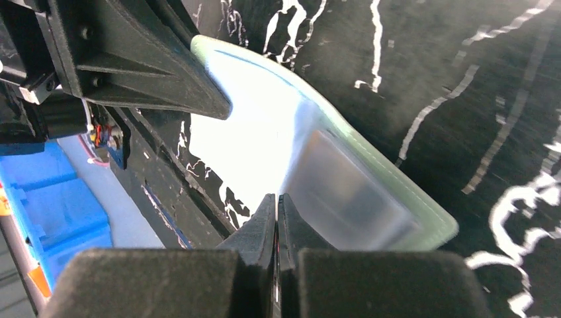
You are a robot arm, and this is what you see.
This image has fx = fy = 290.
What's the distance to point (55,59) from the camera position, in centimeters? 13.4 centimeters
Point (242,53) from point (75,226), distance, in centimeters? 51.2 centimeters
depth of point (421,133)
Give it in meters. 0.117 meters
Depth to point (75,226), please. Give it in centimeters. 49.5 centimeters
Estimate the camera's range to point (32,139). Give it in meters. 0.328 meters
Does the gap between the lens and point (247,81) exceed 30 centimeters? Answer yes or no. no
